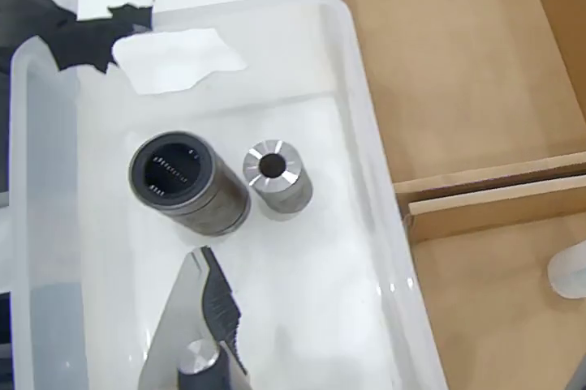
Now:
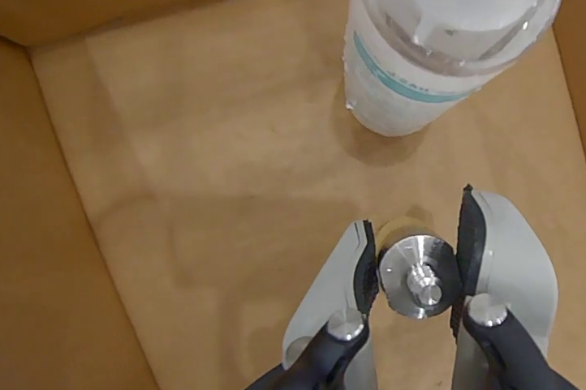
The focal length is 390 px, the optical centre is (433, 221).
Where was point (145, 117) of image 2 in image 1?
[454, 279]
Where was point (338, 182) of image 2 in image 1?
[539, 320]
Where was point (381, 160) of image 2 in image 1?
[561, 310]
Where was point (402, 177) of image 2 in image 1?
[571, 320]
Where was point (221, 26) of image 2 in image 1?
[491, 240]
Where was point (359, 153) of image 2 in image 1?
[551, 306]
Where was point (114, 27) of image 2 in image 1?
[445, 237]
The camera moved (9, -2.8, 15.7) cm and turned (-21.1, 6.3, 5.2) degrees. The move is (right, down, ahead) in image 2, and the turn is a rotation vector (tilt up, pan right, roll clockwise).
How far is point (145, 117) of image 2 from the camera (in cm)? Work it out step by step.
Match in image 1: (454, 279)
Lens distortion: too large to triangulate
Estimated depth ≈ 14.2 cm
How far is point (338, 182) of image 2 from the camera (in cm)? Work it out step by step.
Match in image 1: (539, 320)
Lens distortion: small
Without the rotation = (539, 320) rotated by (21.1, -6.3, -5.2) degrees = (494, 166)
Parallax in x = 494 - 338 = 156 px
Pixels from centre = 494 - 433 = 61 px
Depth = (focal length × move right - pixels from centre × move ahead) / parallax = (390 × 9 - 61 × 15.7) / 156 = (3510 - 957.7) / 156 = 2552.3 / 156 = 16.4 cm
